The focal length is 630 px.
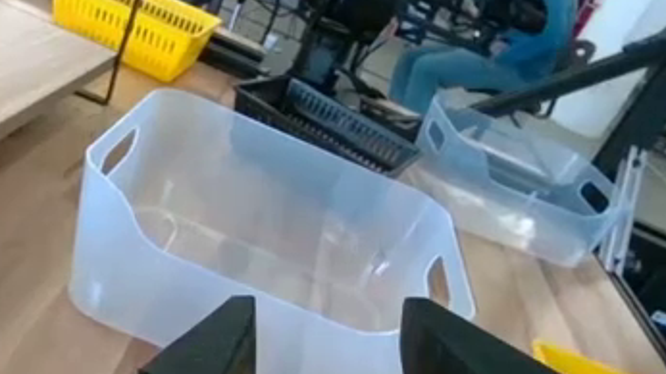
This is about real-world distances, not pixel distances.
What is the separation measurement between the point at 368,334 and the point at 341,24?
1.648ft

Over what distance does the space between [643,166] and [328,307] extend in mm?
514

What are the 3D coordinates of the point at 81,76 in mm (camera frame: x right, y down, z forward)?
(-186, -82, 452)

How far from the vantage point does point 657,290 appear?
0.795 meters

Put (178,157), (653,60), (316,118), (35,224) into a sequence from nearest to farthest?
(35,224)
(178,157)
(316,118)
(653,60)

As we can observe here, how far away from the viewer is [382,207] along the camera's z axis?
0.419 metres

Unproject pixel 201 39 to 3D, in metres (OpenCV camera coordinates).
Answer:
(-0.137, -0.151, 0.642)

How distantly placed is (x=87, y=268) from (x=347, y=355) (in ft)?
0.428

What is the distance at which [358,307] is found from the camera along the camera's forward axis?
41.1 cm

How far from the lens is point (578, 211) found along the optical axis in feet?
2.253

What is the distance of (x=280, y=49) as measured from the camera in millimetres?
819

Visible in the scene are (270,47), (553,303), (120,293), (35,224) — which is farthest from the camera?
(270,47)

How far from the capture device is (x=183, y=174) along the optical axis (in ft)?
1.360

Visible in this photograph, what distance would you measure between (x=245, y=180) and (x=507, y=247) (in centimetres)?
31.5

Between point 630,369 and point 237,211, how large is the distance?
338mm

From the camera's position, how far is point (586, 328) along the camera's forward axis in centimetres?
54.0

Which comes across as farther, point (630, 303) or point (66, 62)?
point (630, 303)

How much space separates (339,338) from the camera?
288mm

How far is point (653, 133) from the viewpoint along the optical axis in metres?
0.749

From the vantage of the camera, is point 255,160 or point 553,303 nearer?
point 255,160

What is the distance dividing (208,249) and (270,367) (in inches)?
4.50

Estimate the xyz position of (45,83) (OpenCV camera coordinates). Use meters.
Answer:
(-0.194, -0.069, 0.408)

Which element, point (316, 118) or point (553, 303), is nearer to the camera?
point (553, 303)
